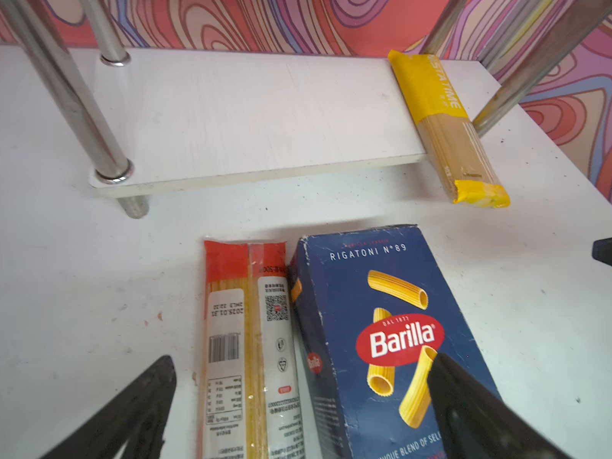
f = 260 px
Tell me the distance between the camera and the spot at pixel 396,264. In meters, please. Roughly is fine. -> 0.26 meters
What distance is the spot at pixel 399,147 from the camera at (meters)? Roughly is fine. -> 0.34 meters
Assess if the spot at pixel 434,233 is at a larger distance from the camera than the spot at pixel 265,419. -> Yes
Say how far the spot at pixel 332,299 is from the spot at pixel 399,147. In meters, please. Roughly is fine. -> 0.22 meters
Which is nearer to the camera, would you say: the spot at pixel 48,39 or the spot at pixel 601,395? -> The spot at pixel 48,39
